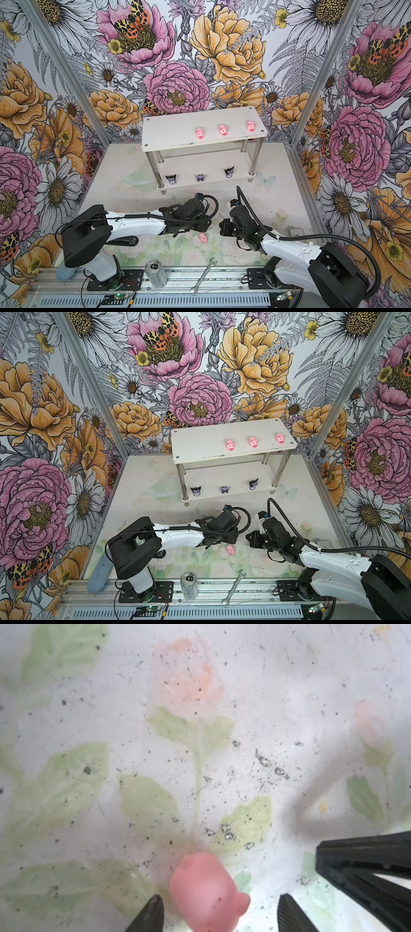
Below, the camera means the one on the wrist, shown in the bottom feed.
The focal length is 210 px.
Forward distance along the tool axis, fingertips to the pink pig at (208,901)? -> 0.007 metres
